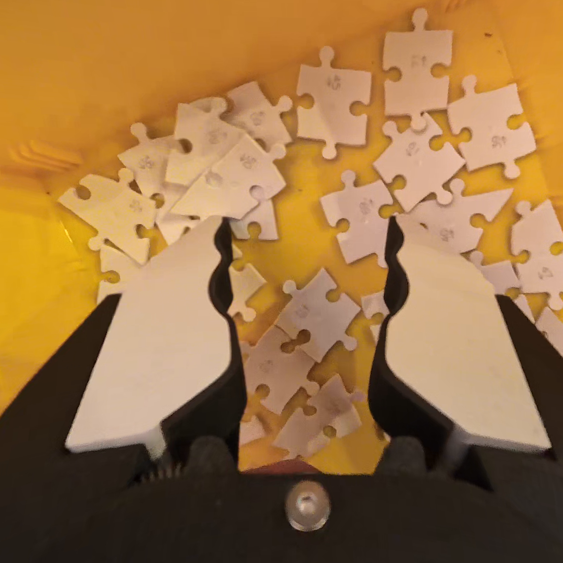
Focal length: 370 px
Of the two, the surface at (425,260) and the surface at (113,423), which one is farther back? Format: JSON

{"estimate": "surface at (425,260)"}

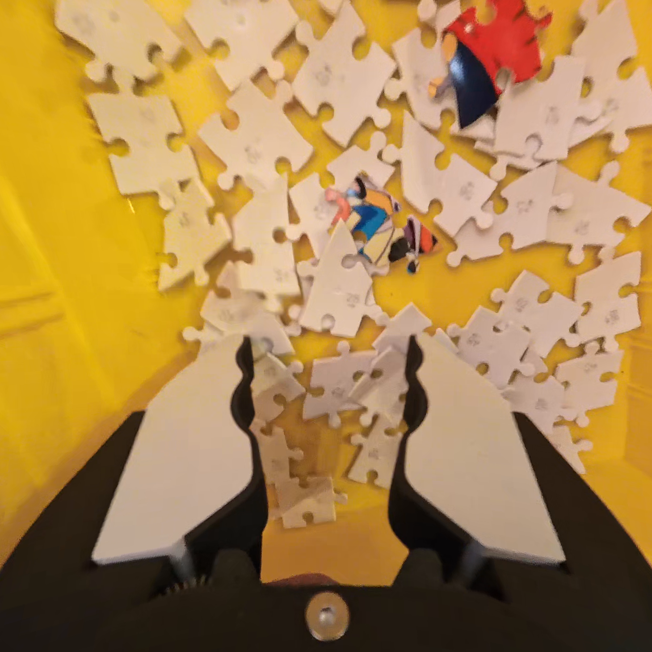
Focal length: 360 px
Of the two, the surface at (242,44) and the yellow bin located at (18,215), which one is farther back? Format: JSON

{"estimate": "surface at (242,44)"}

